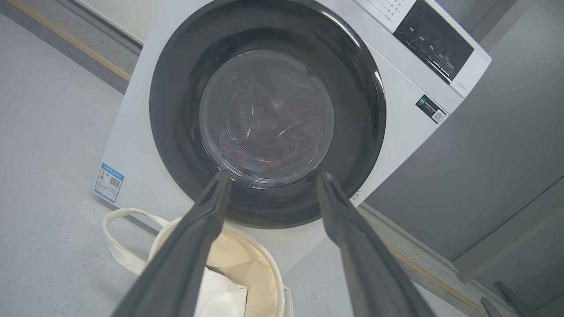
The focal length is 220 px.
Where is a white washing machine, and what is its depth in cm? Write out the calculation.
Location: (287, 89)
Edges: (142, 49), (407, 157)
Span in the image = sqrt((407 - 142)^2 + (157 - 49)^2) = 286 px
True span: about 61.6 cm
Distance = focal length * true span / span in the image = 220 * 61.6 / 286 = 47.4 cm
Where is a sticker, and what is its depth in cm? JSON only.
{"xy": [110, 178], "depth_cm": 58.5}
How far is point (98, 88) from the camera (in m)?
1.11
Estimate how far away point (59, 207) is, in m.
0.56
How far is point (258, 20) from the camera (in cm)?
38.7
